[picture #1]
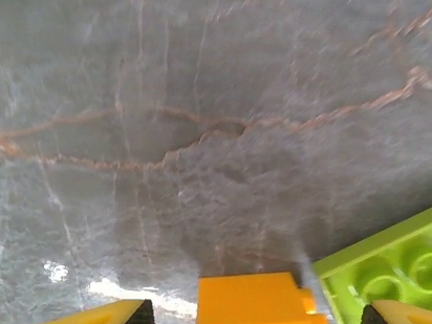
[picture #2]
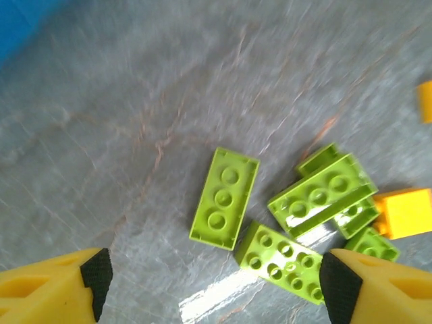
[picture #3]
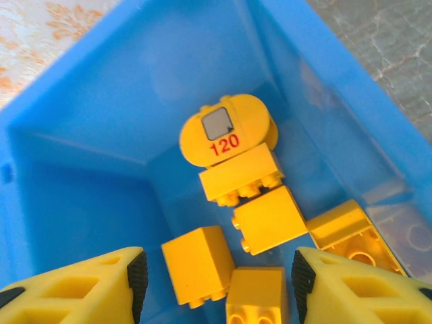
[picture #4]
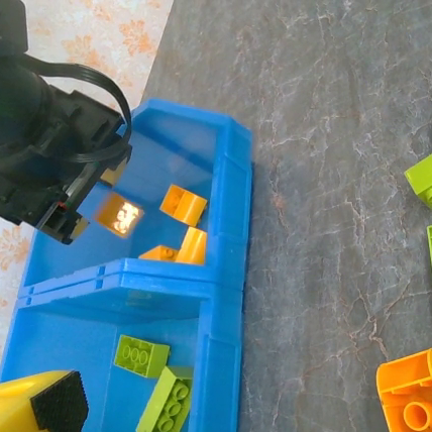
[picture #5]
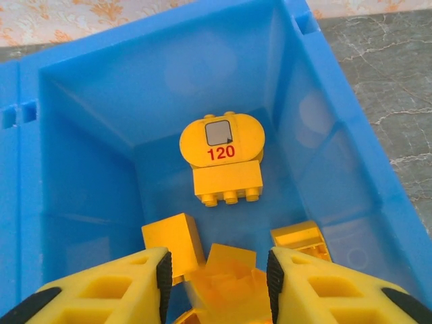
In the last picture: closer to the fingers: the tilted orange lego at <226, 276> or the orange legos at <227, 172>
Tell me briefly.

Should be the tilted orange lego.

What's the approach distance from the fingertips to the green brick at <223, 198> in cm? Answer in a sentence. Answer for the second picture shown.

I'd say 8.5 cm.

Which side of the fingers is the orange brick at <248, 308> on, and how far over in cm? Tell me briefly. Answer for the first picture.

Probably 0.3 cm to the left.

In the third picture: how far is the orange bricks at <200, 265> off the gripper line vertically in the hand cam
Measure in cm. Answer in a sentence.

Move 5.6 cm down.

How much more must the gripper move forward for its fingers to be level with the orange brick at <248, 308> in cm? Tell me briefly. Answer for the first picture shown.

Around 1.1 cm to go.

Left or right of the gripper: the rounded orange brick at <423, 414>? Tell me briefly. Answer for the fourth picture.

Right, I think.

